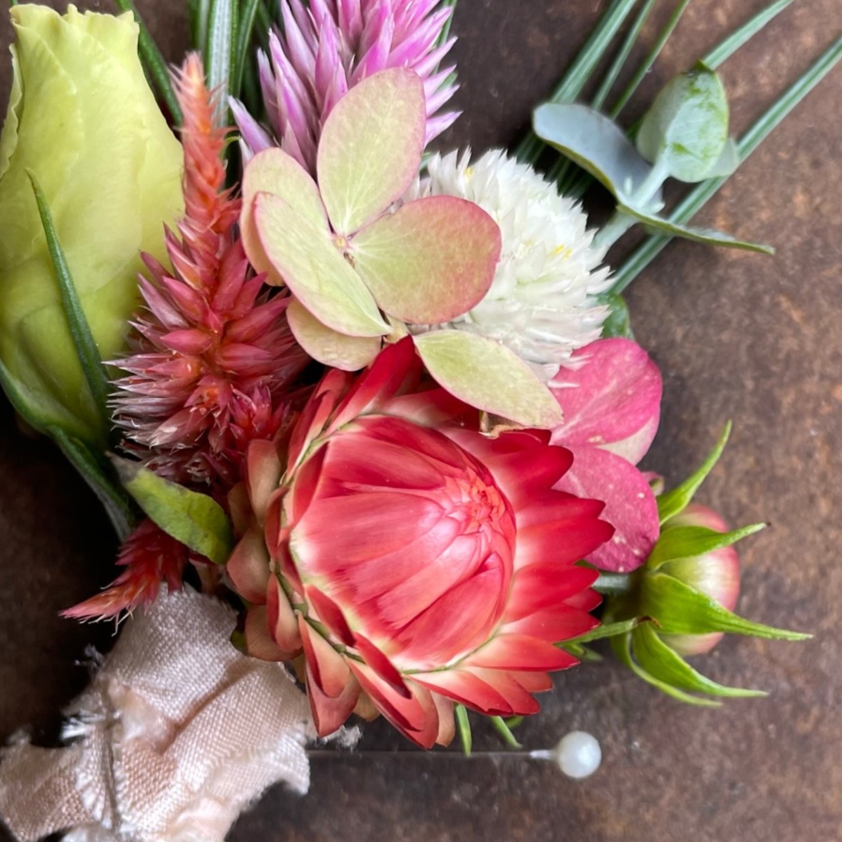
(1) From this vantage point, how far off is the blush ribbon wrap in cm? Round it. Answer in a sentence.
Solution: It's 21 cm away.
(2) From this vantage point, how far off is the white globe amaranth flower near (529, 258) in cm? Round it. Answer in a sentence.
Solution: It's 17 cm away.
(3) From this vantage point, how far off is the pink celosia plume near (198, 354) in cm? Round it. Answer in a sentence.
Solution: It's 17 cm away.
(4) From this vantage point, how far off is the surface at (387, 205) in cm? Round it. Answer in a sentence.
Solution: It's 17 cm away.
